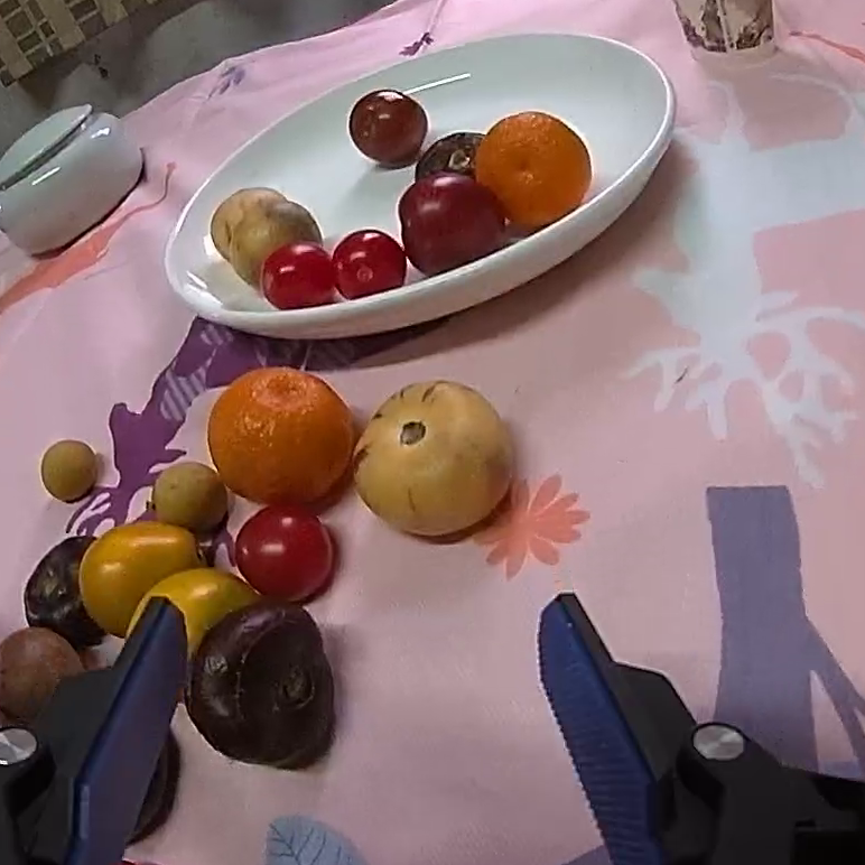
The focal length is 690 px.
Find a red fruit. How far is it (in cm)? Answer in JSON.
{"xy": [372, 266], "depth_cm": 24.9}
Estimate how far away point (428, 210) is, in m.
0.240
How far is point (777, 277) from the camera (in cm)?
20.2
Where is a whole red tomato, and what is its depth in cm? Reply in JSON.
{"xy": [285, 554], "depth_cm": 19.7}
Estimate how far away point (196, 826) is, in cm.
16.8
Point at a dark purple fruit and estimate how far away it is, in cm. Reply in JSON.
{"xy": [260, 675], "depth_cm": 15.8}
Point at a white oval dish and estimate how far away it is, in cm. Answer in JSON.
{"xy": [596, 83], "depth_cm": 30.6}
